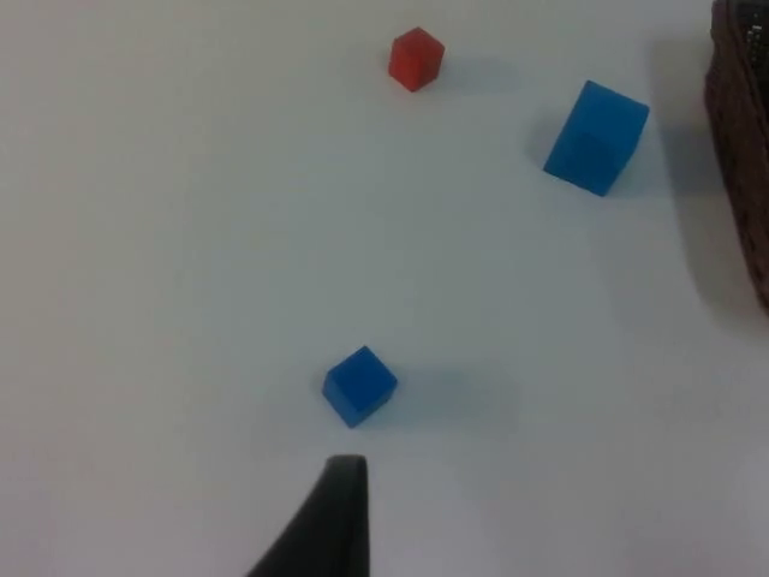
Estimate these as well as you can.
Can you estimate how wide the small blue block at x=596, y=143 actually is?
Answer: ~4.7 centimetres
